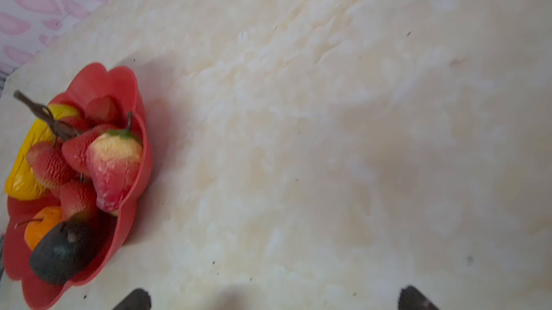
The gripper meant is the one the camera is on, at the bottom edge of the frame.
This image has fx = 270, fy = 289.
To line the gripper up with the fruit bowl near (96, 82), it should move 213mm left and 4mm up.
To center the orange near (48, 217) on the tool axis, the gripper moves 252mm left and 118mm down.
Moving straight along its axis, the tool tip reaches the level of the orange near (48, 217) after 185mm.
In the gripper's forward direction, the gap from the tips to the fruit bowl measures 277mm.
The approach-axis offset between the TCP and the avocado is 116mm.
